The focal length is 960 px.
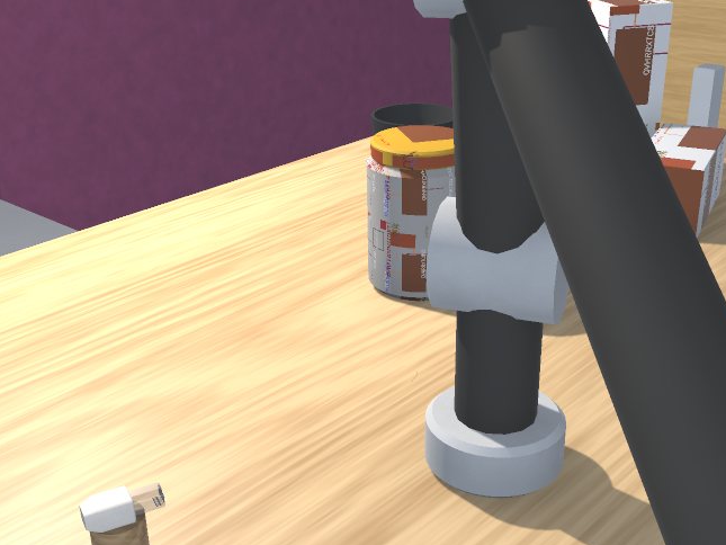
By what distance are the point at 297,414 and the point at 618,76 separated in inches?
13.73

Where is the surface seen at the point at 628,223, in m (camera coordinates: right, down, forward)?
(0.094, -0.017, 0.342)

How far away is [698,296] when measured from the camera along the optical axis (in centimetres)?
32.7

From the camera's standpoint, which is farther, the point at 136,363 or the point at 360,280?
the point at 360,280

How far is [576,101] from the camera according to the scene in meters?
0.370

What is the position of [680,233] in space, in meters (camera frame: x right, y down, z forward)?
(0.112, -0.014, 0.342)

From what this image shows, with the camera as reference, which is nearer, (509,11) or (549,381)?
(509,11)

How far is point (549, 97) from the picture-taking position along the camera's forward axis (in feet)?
1.231

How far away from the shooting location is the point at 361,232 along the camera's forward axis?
3.125 feet

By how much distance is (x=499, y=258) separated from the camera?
511mm

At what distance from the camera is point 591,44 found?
385 millimetres

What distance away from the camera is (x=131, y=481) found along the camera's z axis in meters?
0.583

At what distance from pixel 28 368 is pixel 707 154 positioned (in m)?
0.642

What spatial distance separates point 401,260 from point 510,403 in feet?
0.844

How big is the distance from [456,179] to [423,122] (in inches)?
18.05

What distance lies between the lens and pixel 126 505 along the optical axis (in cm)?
45.0

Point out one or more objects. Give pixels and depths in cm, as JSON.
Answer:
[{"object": "plug", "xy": [119, 507], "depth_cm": 44.9}, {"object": "jar", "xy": [405, 204], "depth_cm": 76.8}]

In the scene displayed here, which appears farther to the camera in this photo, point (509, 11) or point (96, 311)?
point (96, 311)
